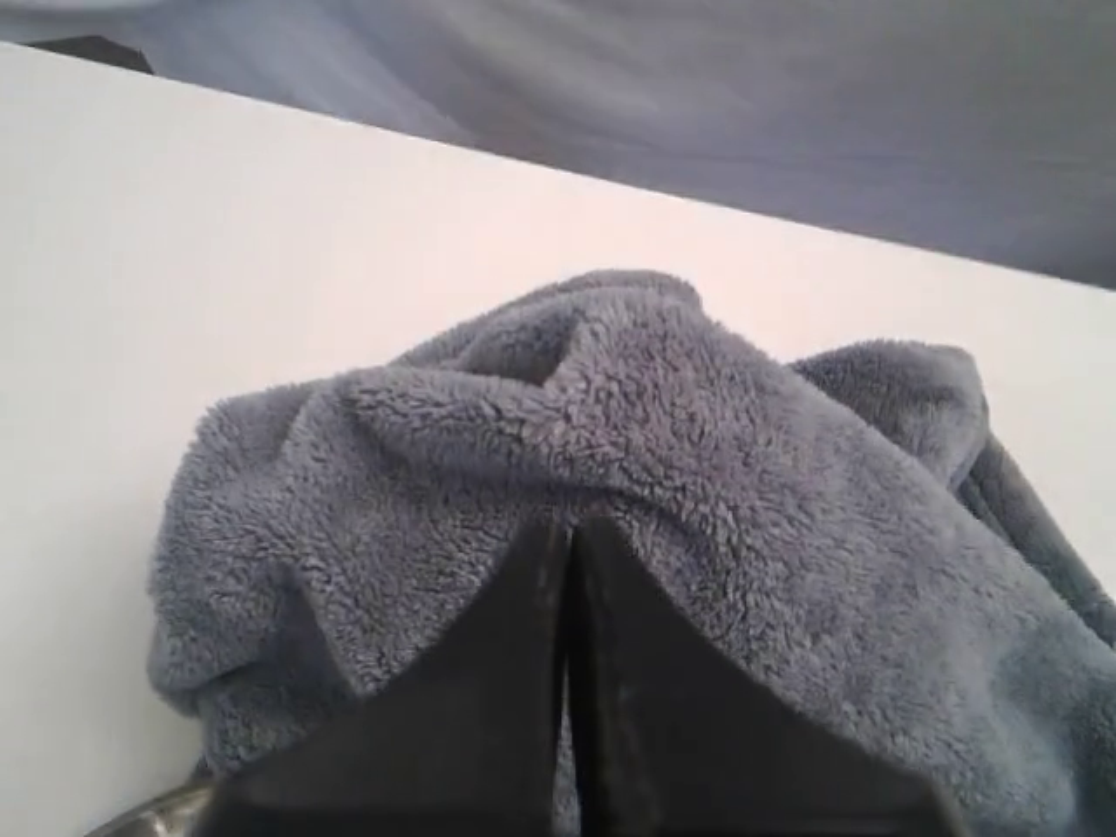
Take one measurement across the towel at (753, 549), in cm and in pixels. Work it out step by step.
True size ≈ 28.6 cm
Opposite edges: (168, 501), (1089, 577)
Apparent size = √((1089 - 168)² + (577 - 501)²) = 924 px
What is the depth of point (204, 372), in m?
0.385
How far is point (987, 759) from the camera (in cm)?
21.7
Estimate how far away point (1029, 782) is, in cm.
22.9
